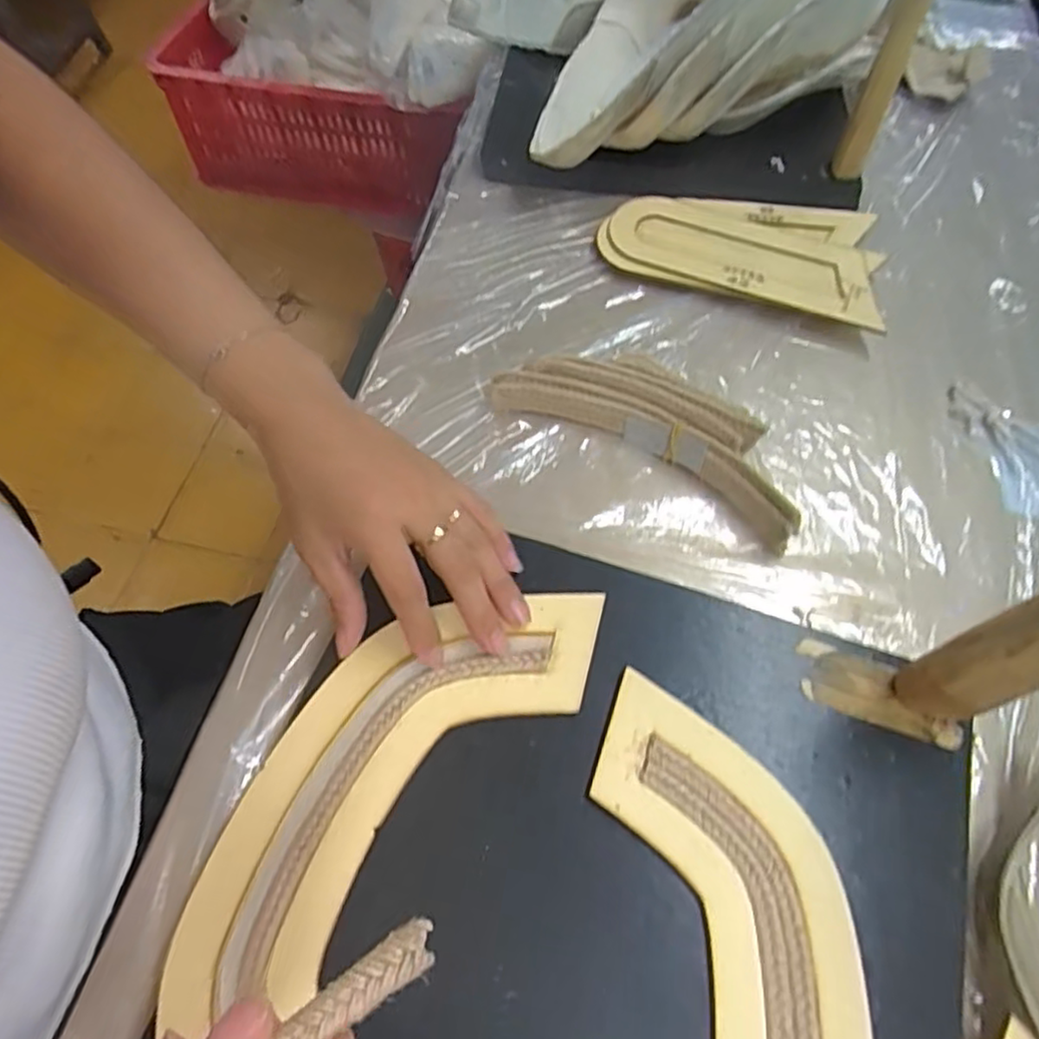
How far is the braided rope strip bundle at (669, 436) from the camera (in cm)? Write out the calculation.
Edge pixels: (502, 373), (800, 527)
Actual size ≈ 20.5 cm
Apparent size = √((800 − 502)² + (527 − 373)²) = 335 px
Focal length ≈ 690 px
Distance = focal length × actual size ÷ apparent size = 690 × 20.5 ÷ 335 = 42.2 cm
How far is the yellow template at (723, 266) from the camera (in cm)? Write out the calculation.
Edge pixels: (596, 232), (876, 299)
Actual size ≈ 21.6 cm
Apparent size = √((876 − 596)² + (299 − 232)²) = 288 px
Distance = focal length × actual size ÷ apparent size = 690 × 21.6 ÷ 288 = 51.8 cm
